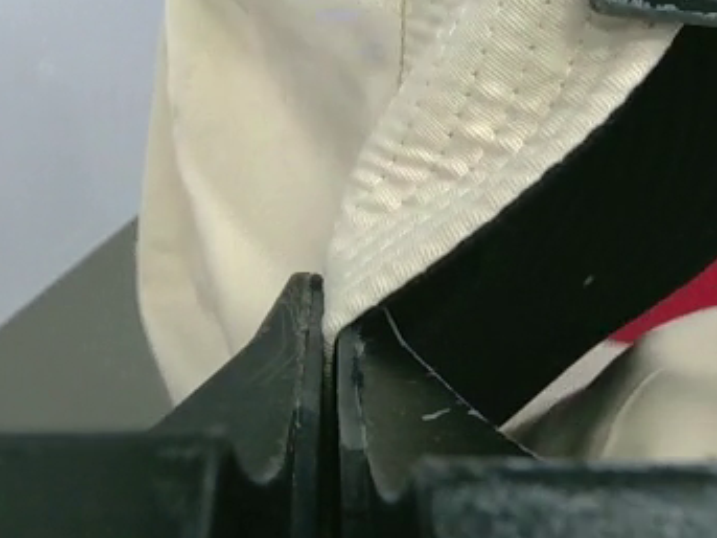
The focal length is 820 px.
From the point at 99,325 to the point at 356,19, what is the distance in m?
0.528

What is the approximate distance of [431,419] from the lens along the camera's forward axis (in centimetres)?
8.5

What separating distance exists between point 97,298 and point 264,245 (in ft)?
1.660

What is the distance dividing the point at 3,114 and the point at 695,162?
52.2 centimetres

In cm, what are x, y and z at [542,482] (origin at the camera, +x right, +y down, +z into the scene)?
(0.7, 0.9, 3.4)

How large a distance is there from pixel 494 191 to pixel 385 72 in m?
0.036

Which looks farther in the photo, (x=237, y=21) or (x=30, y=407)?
(x=30, y=407)

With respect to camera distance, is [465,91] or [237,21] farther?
[237,21]

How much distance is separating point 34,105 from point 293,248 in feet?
1.535

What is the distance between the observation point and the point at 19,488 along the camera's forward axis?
0.033m

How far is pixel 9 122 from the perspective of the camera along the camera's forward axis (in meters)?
0.556

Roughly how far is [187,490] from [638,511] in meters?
0.018

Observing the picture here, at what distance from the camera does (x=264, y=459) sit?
0.072 m

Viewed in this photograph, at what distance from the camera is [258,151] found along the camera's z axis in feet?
0.561

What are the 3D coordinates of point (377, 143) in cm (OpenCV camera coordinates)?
(0.3, -2.0, 12.8)

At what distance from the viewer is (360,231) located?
12.7 centimetres

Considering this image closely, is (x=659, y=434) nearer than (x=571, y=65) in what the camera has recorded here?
No

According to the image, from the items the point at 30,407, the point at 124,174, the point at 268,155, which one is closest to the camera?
the point at 268,155

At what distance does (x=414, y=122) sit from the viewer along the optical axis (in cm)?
12.3

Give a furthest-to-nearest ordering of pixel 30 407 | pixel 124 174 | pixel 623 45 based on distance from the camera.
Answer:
1. pixel 124 174
2. pixel 30 407
3. pixel 623 45

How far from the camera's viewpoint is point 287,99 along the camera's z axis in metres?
0.164

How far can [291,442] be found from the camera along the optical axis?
78 millimetres

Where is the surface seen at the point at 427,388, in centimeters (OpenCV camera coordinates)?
(0.8, 1.3, 9.5)
